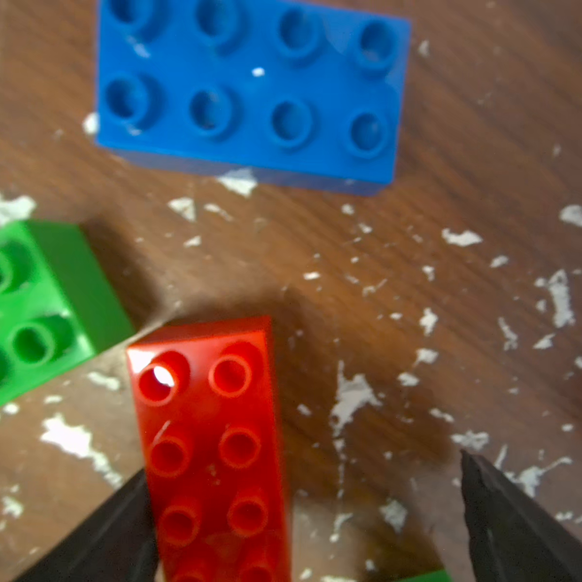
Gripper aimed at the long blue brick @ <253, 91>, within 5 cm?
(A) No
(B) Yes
A
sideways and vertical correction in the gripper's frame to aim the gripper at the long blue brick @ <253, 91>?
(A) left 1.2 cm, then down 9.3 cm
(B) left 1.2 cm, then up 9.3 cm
B
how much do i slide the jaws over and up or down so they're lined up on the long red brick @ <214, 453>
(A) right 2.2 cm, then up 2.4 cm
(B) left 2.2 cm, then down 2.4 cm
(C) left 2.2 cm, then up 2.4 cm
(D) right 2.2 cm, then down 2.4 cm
C
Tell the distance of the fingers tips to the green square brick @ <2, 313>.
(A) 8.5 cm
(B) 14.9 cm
A
